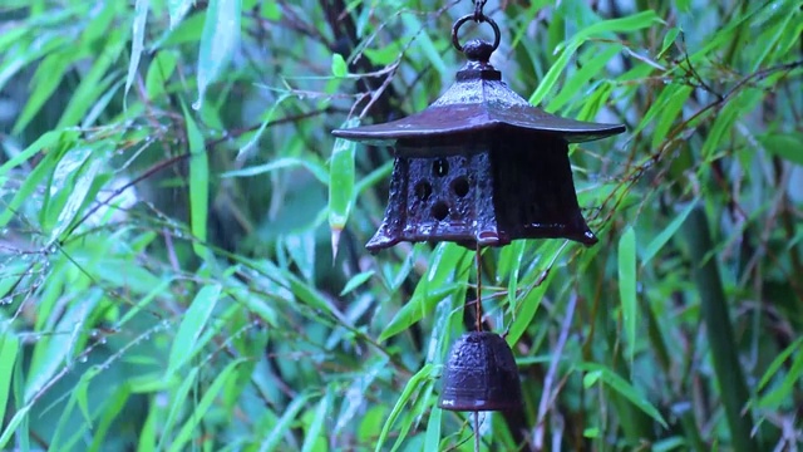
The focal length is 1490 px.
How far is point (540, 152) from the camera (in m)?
0.636
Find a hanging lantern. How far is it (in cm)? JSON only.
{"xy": [481, 165], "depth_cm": 61.1}
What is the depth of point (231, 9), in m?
0.673
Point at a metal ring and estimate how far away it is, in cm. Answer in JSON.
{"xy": [479, 21], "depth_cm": 62.9}
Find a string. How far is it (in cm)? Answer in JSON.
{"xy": [478, 290], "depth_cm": 63.5}
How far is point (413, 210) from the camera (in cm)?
63.5
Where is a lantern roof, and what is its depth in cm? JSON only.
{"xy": [478, 111], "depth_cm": 59.0}
